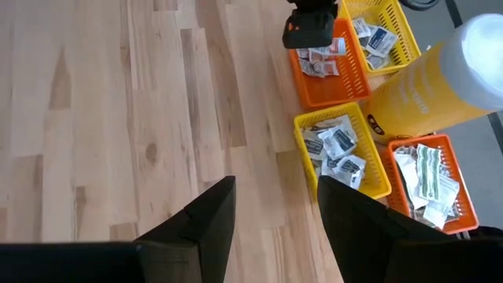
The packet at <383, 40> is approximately 0.04 m in width.
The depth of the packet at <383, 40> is 0.49 m.
